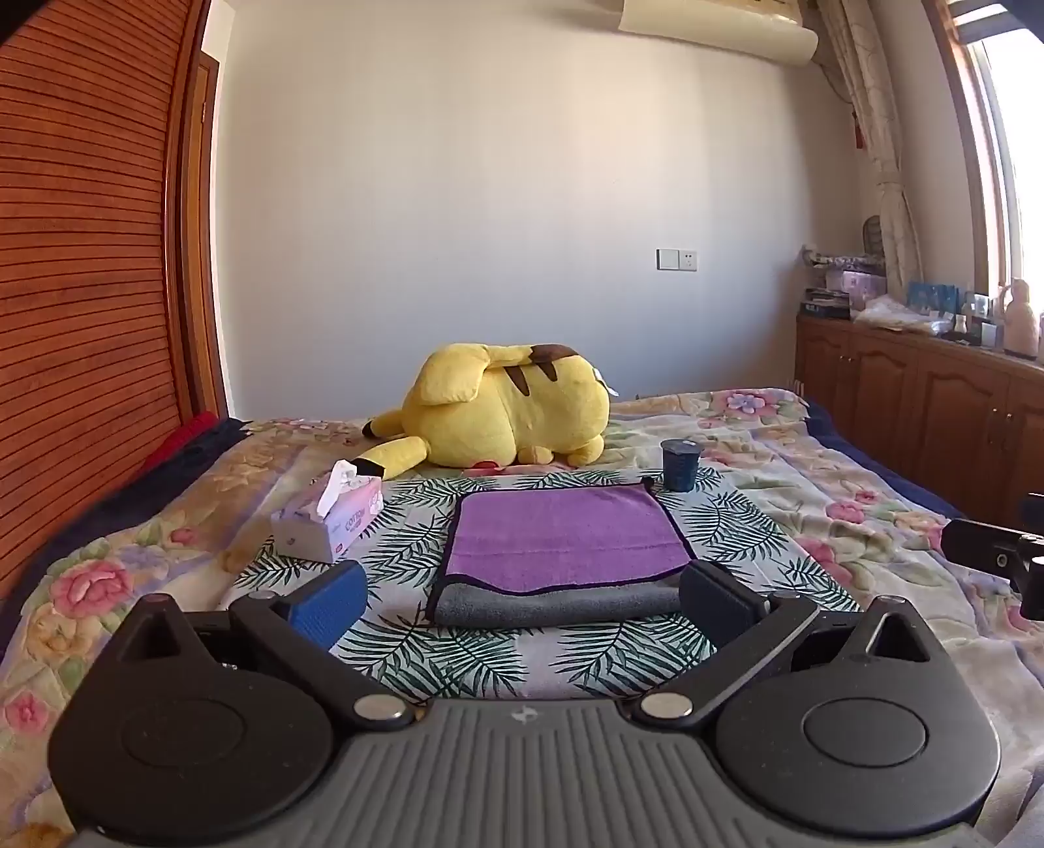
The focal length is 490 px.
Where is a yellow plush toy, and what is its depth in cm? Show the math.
Position in the image: (476, 404)
Edge pixels: (478, 344), (486, 460)
Size in pixels = √((486 - 478)² + (460 - 344)²) = 116 px
Real size ≈ 21.0 cm
Depth = focal length × real size / size in pixels = 490 × 21.0 / 116 = 88.7 cm
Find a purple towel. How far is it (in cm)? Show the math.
Position in the image: (516, 540)
Edge pixels: (449, 545), (678, 534)
Size in pixels = √((678 - 449)² + (545 - 534)²) = 229 px
Real size ≈ 27.6 cm
Depth = focal length × real size / size in pixels = 490 × 27.6 / 229 = 59.1 cm
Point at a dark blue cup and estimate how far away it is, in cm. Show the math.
Position in the image: (679, 451)
Edge pixels: (681, 439), (681, 491)
Size in pixels = 491 - 439 = 52 px
Real size ≈ 7.8 cm
Depth = focal length × real size / size in pixels = 490 × 7.8 / 52 = 73.5 cm
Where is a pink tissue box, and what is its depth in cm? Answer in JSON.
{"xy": [302, 534], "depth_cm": 51.6}
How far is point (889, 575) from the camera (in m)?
0.464
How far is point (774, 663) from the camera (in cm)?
6.9
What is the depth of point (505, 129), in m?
1.547
